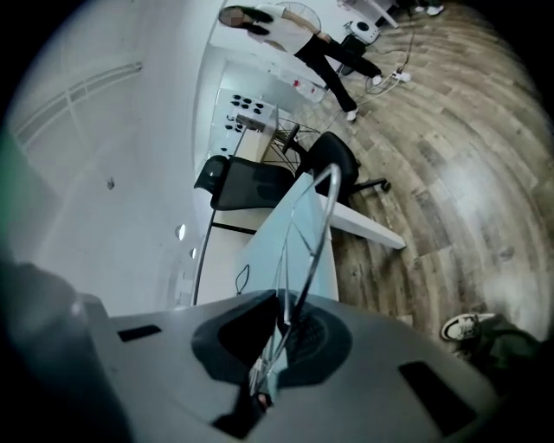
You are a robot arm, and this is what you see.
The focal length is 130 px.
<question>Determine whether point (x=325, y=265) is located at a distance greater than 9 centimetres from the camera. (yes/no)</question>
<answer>yes</answer>
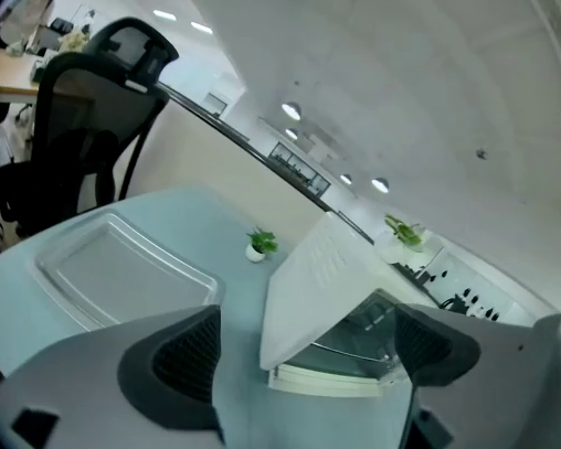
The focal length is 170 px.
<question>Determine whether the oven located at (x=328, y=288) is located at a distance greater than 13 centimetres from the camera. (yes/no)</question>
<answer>yes</answer>
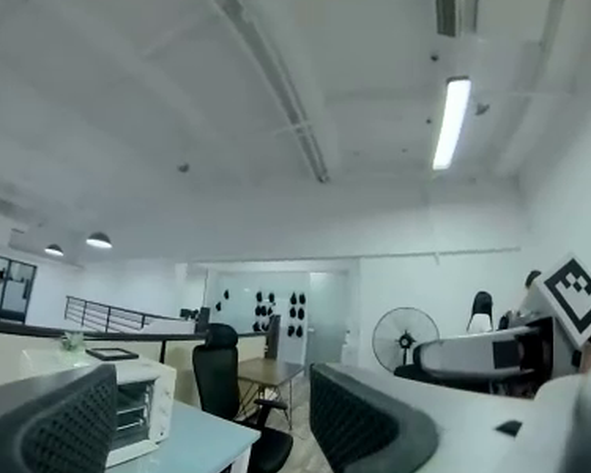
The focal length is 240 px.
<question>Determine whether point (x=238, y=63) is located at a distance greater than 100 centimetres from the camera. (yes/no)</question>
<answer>yes</answer>
